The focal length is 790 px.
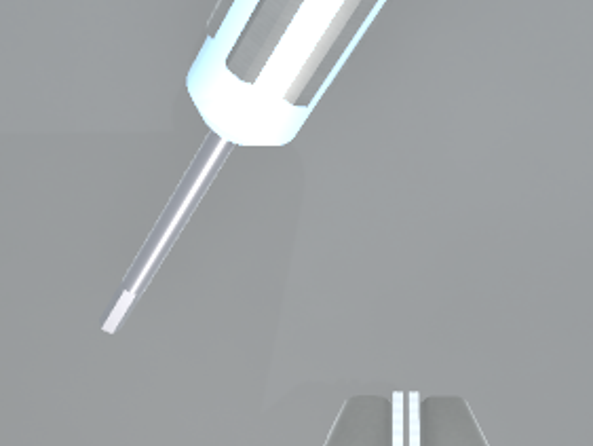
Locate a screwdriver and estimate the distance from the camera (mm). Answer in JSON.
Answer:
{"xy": [307, 3], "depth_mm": 80}

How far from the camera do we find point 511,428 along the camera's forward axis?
0.14 metres

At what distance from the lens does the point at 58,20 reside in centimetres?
10.2

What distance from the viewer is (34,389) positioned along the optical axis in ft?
0.49

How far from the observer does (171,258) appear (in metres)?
0.12

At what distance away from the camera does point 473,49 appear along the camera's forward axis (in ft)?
0.32

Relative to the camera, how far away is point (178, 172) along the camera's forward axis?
114 mm
